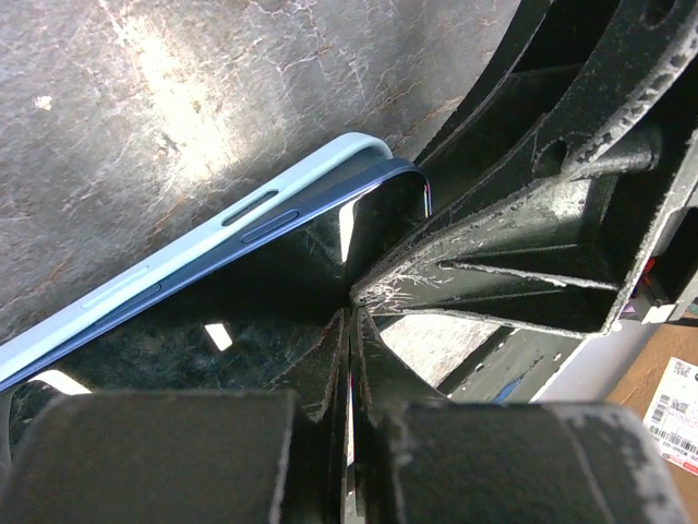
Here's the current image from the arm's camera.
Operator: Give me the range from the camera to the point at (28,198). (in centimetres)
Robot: 9.8 centimetres
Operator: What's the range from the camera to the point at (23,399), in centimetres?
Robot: 10.4 centimetres
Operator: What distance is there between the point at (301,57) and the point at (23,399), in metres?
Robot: 0.117 metres
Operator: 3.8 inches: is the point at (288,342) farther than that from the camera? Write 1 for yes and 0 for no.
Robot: 1
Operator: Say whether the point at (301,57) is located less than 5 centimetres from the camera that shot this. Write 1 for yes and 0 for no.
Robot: 0
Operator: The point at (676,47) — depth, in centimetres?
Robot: 6.7 centimetres
